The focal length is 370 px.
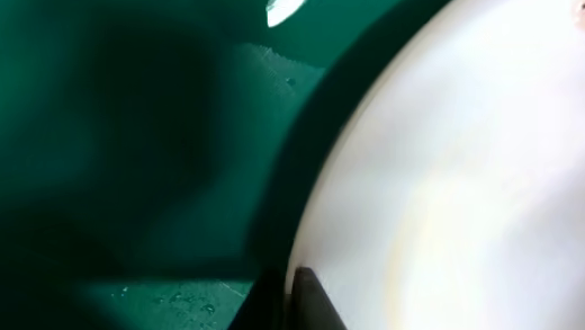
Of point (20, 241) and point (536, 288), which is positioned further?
point (536, 288)

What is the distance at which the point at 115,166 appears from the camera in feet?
0.28

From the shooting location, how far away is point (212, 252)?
94mm

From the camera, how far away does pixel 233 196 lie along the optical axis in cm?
9.1

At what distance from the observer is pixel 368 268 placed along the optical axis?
0.10 metres

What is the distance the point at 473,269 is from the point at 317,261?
0.165 feet

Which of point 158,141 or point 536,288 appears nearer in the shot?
point 158,141

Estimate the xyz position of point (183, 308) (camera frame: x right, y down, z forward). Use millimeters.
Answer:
(-29, 38, 97)

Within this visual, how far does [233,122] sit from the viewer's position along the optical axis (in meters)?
0.09

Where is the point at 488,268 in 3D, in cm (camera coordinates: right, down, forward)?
(6.1, 3.2, 11.4)

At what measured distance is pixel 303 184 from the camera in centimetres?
9.3

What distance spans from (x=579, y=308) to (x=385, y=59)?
0.12 m

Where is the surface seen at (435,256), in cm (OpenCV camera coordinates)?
(4.2, 2.7, 10.8)

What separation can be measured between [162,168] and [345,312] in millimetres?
65

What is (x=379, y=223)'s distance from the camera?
100 mm

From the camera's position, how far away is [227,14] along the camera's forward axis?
80 mm

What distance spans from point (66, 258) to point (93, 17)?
0.06 metres

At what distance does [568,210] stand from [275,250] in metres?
0.09

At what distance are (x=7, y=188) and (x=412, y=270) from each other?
0.346 feet

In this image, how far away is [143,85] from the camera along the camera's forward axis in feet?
0.26

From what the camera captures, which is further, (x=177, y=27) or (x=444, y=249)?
(x=444, y=249)
